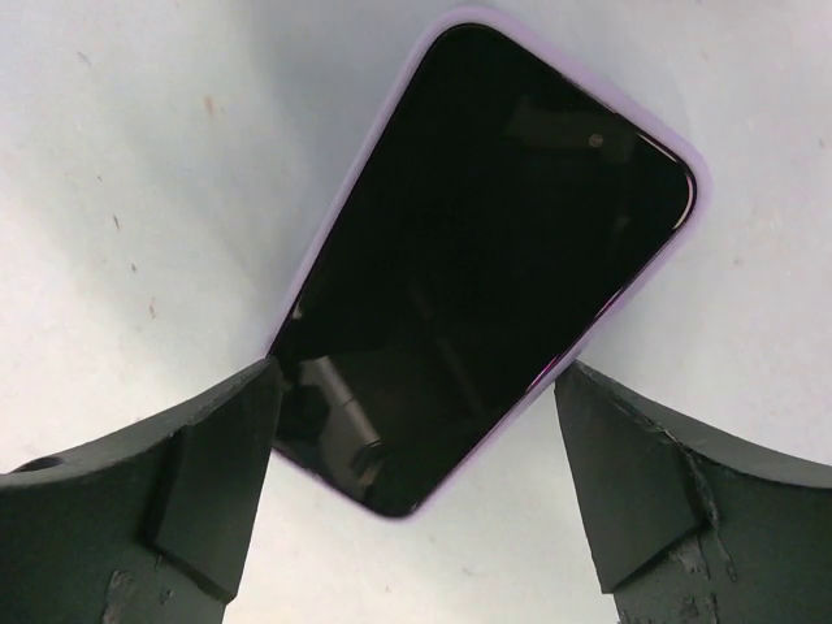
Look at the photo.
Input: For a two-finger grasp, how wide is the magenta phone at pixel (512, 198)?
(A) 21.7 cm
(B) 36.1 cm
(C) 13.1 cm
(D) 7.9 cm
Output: D
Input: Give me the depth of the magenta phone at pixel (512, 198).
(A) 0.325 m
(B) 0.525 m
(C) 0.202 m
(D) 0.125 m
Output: D
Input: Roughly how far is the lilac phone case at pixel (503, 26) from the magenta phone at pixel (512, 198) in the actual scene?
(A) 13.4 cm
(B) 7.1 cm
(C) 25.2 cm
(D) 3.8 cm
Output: D
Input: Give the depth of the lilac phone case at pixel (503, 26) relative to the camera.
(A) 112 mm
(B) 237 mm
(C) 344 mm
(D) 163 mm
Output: A
